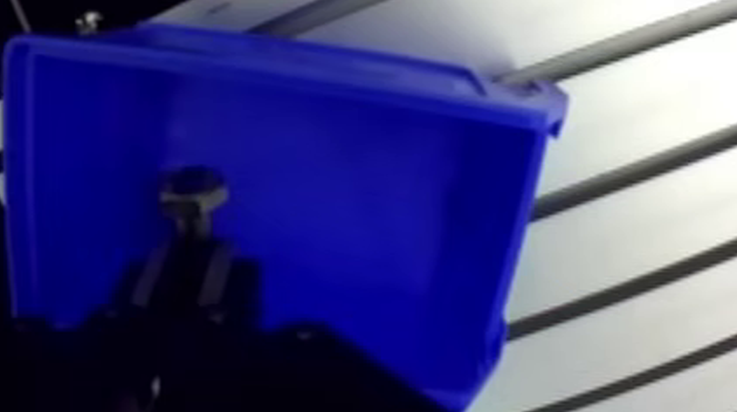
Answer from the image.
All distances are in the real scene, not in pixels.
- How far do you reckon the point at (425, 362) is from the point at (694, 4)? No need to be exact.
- ~7 in
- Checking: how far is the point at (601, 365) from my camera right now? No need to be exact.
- ~11 in
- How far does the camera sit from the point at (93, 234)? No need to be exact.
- ~9 in
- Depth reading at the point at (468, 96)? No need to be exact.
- ~7 in
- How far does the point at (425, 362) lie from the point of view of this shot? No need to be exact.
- ~9 in
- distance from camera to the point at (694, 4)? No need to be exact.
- ~9 in
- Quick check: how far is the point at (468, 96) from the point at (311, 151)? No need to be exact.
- ~3 in
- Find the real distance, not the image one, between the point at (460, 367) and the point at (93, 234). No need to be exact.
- ~6 in
